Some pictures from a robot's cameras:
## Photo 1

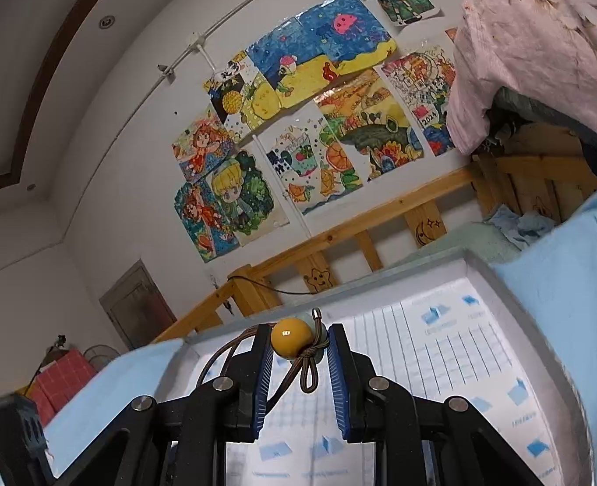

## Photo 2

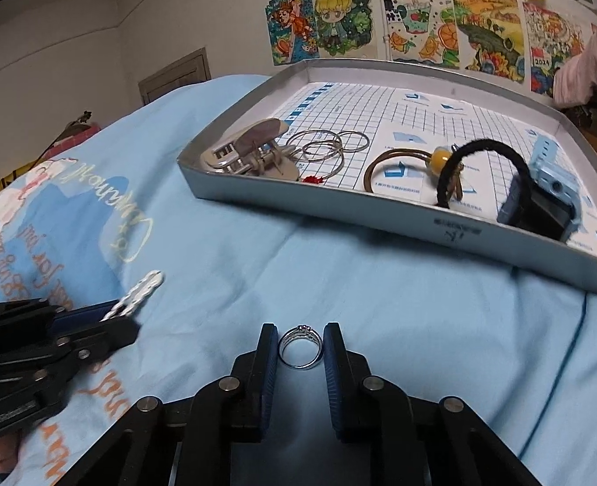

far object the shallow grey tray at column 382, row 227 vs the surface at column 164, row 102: The surface at column 164, row 102
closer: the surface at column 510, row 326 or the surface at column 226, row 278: The surface at column 510, row 326
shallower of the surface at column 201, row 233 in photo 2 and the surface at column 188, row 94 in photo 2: The surface at column 201, row 233 in photo 2
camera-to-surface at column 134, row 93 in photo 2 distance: 175.7 cm
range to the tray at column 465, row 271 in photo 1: 21.9 cm
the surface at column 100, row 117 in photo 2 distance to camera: 162.5 cm
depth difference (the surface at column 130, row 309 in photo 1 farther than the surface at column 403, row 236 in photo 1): 75.7 cm
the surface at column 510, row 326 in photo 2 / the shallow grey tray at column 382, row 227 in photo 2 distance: 8.3 cm
